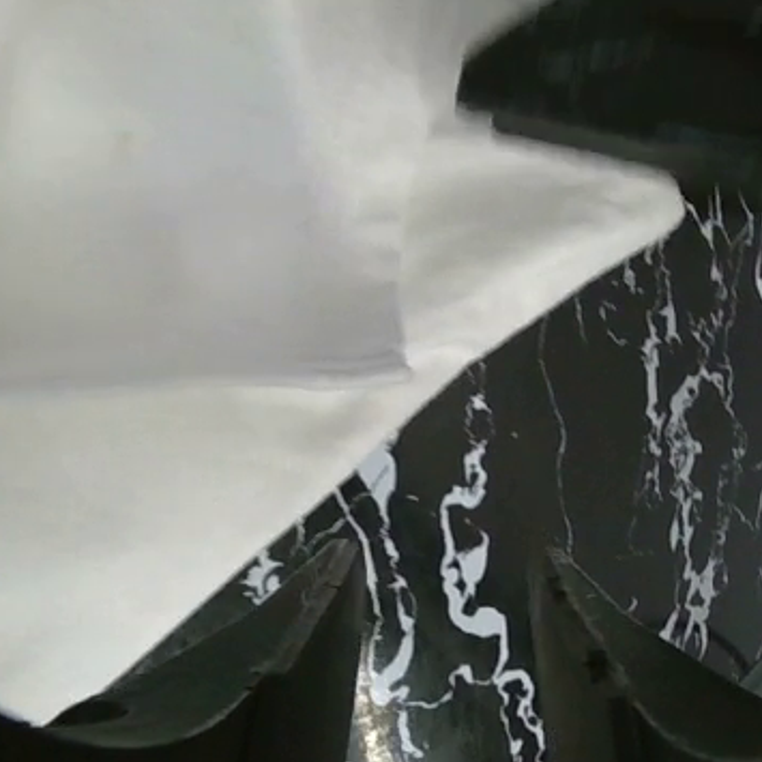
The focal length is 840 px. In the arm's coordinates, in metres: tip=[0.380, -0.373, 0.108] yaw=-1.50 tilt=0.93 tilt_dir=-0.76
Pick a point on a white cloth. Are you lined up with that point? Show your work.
White cloth: pixel (3, 544)
Where the gripper would land if lowered vertically: (221, 471)
Error right in the picture: about -0.048 m
Error up in the picture: about -0.008 m
Picture right, in the arm's axes = (cos(yaw), sin(yaw)) = (cos(-1.50), sin(-1.50)) = (0.071, -0.997)
Picture up, in the arm's axes = (-sin(yaw), cos(yaw)) = (0.997, 0.071)
Move = error right * picture right + error up * picture up = -0.048 * (0.071, -0.997) + (-0.008) * (0.997, 0.071) = (-0.011, 0.047) m
New position = tip + move = (0.380, -0.373) + (-0.011, 0.047) = (0.369, -0.326) m
Length of the move = sqrt((-0.011)^2 + 0.047^2) = 0.048 m
Lined up (within 0.02 m)? 0.048 >= 0.02, so no
